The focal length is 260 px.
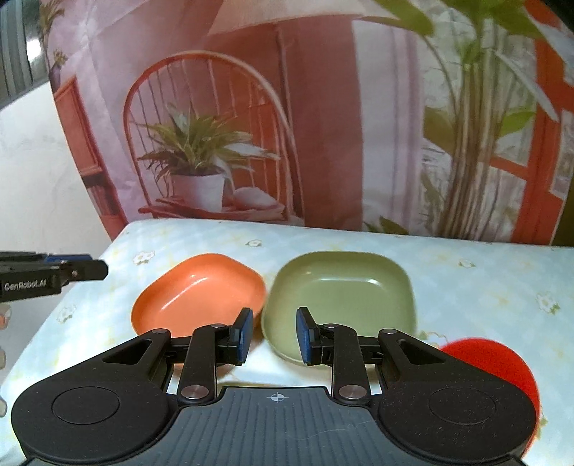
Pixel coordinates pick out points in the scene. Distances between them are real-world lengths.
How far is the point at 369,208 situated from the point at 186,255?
1.034 ft

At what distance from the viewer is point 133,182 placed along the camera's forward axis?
2.036 ft

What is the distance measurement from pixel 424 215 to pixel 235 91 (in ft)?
1.24

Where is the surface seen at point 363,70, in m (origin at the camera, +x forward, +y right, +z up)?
(0.295, 0.123, 0.250)

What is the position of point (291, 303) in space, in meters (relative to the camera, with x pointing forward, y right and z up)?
(0.289, 0.019, -0.058)

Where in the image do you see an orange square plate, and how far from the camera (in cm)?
(201, 290), 33.0 cm

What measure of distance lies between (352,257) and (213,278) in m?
0.17

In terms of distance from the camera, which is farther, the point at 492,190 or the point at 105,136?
the point at 105,136

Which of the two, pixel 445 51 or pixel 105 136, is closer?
pixel 445 51

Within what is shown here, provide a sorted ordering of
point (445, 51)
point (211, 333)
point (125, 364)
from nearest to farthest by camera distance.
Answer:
point (125, 364), point (211, 333), point (445, 51)

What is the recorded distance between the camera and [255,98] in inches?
15.00

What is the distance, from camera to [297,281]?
30.8 cm

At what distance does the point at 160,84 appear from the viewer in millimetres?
411

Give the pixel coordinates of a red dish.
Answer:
(499, 362)

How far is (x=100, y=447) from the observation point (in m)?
0.03

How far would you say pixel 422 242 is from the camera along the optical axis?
0.35m

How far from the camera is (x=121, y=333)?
0.30 meters

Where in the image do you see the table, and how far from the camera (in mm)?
[466,287], 266 mm

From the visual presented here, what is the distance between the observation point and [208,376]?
0.205ft

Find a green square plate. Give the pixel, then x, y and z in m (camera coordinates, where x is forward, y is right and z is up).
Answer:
(341,294), at (0.291, 0.074, -0.049)

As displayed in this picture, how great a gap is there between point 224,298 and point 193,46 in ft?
1.36
